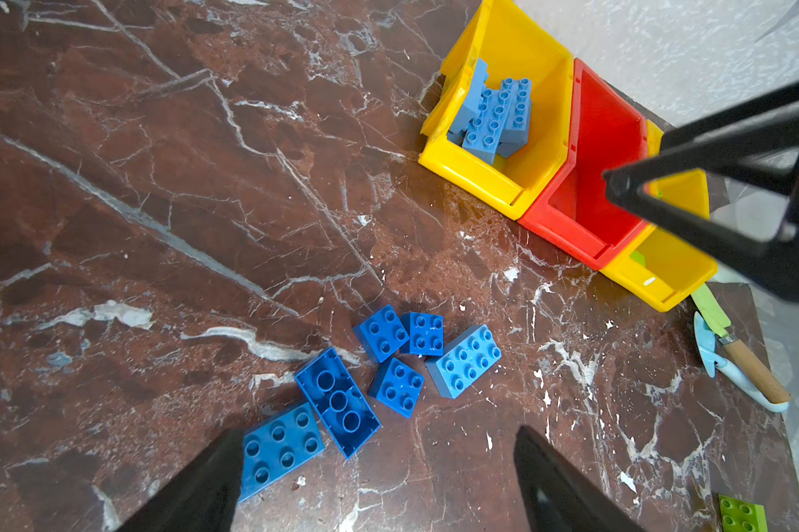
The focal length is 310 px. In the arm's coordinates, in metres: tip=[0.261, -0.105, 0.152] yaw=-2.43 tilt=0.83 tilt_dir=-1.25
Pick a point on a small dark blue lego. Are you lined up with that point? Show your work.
Small dark blue lego: at (323, 379)
Spot straight below the gripper: (301, 405)
Gap right in the image ≈ 0.014 m
Gap up in the image ≈ 0.015 m
Image right, in the arm's axes = (cos(yaw), sin(yaw)) = (cos(-2.43), sin(-2.43)) = (-0.757, -0.653)
Image up, in the arm's axes = (-sin(yaw), cos(yaw)) = (0.653, -0.757)
Move = gap right · image right + gap up · image up = 0.014 · (-0.757, -0.653) + 0.015 · (0.653, -0.757) = (-0.001, -0.020) m
Target = tip + move = (0.261, -0.105) + (-0.001, -0.020) = (0.260, -0.125) m
Distance to move = √((-0.001)² + (-0.020)²) = 0.02002 m
Lined up (within 0.02 m)? 0.02002 ≥ 0.02, so no
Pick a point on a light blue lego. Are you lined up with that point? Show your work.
Light blue lego: at (472, 355)
Spot straight below the gripper: (301, 405)
Gap right in the image ≈ 0.143 m
Gap up in the image ≈ 0.033 m
Image right, in the arm's axes = (cos(yaw), sin(yaw)) = (cos(-2.43), sin(-2.43)) = (-0.757, -0.653)
Image up, in the arm's axes = (-sin(yaw), cos(yaw)) = (0.653, -0.757)
Move = gap right · image right + gap up · image up = 0.143 · (-0.757, -0.653) + 0.033 · (0.653, -0.757) = (-0.087, -0.118) m
Target = tip + move = (0.261, -0.105) + (-0.087, -0.118) = (0.174, -0.223) m
Distance to move = √((-0.087)² + (-0.118)²) = 0.147 m
Lined up (within 0.02 m)? 0.147 ≥ 0.02, so no
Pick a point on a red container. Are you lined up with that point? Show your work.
Red container: at (569, 230)
Spot straight below the gripper: (301, 405)
Gap right in the image ≈ 0.263 m
Gap up in the image ≈ 0.152 m
Image right, in the arm's axes = (cos(yaw), sin(yaw)) = (cos(-2.43), sin(-2.43)) = (-0.757, -0.653)
Image up, in the arm's axes = (-sin(yaw), cos(yaw)) = (0.653, -0.757)
Move = gap right · image right + gap up · image up = 0.263 · (-0.757, -0.653) + 0.152 · (0.653, -0.757) = (-0.100, -0.287) m
Target = tip + move = (0.261, -0.105) + (-0.100, -0.287) = (0.161, -0.392) m
Distance to move = √((-0.100)² + (-0.287)²) = 0.304 m
Lined up (within 0.02 m)? 0.304 ≥ 0.02, so no
